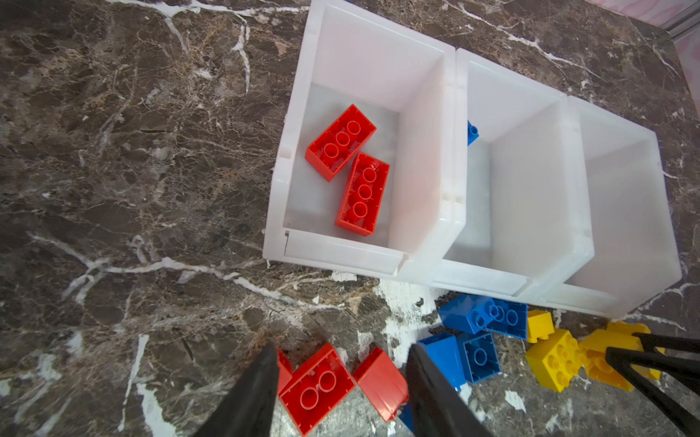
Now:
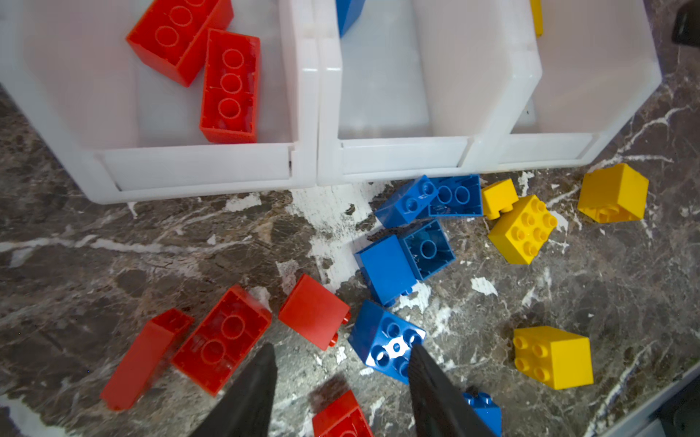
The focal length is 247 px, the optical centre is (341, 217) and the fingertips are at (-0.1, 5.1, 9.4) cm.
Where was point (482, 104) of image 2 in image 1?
[543, 258]
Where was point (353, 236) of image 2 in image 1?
[418, 325]
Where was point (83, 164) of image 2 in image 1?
[277, 235]
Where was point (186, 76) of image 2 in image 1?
[333, 177]
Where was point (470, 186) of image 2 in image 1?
[519, 312]
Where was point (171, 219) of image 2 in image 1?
[292, 275]
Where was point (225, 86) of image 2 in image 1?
[360, 193]
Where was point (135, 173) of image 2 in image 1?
[299, 247]
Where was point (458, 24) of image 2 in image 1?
[530, 191]
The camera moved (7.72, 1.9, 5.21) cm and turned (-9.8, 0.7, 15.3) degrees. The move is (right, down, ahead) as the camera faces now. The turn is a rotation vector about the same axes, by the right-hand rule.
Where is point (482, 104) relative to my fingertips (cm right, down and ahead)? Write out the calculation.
In image 1: (543, 258)
Lens distortion: small, but non-square pixels can throw off triangulation
Depth by eye ≈ 16.1 cm
Right of the camera ≈ 9.2 cm
Down from the camera ≈ -6.9 cm
From the fingertips = (right, down, depth) − fingertips = (9.2, -6.9, 16.1) − (-0.1, 5.1, 9.4) = (9.3, -12.0, 6.7) cm
Between the fingers? no
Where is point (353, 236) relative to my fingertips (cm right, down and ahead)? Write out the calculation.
In image 1: (418, 325)
Lens distortion: small
Corrected for the turn = (418, 325) rotated by (9.8, -0.7, -15.3) degrees = (430, 256)
Shift in x = 430 − 353 = 77 px
Pixels from centre = 430 − 341 = 89 px
Depth = (focal length × move right − pixels from centre × move ahead) ÷ shift = (247 × 7.72 − 89 × 5.21) ÷ 77 = (1906.84 − 463.69) ÷ 77 = 1443.15 ÷ 77 = 18.7 cm
Right of the camera = (x − centre x) × depth ÷ focal length = (353 − 341) × 18.7 ÷ 247 = 0.9 cm
Down from the camera = (y − centre y) × depth ÷ focal length = (236 − 217) × 18.7 ÷ 247 = 1.4 cm
From the fingertips = (right, down, depth) − fingertips = (0.9, 1.4, 18.7) − (-0.1, 5.1, 9.4) = (1.0, -3.7, 9.3) cm
Between the fingers? no
